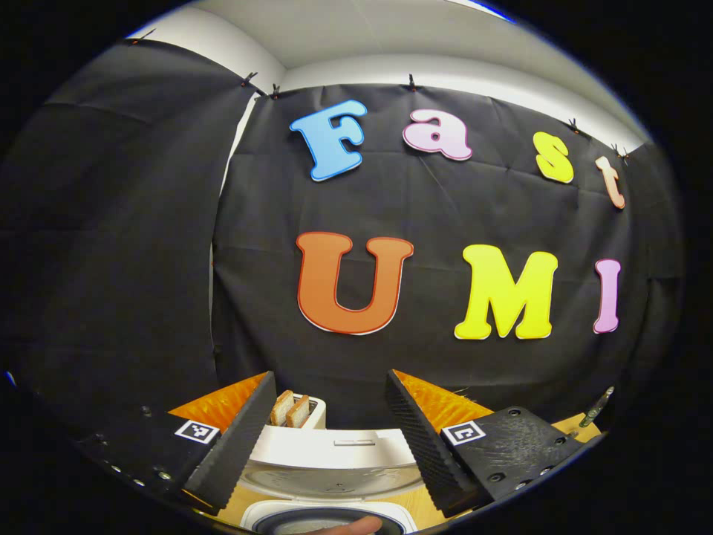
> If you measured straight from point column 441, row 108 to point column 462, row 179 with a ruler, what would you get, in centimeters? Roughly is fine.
About 34cm
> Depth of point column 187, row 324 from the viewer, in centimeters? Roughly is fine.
About 51cm
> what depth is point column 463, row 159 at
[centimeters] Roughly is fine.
About 59cm
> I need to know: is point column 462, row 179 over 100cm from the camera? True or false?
False
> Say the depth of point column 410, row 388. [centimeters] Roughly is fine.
About 12cm
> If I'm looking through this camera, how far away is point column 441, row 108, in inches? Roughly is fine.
About 24in
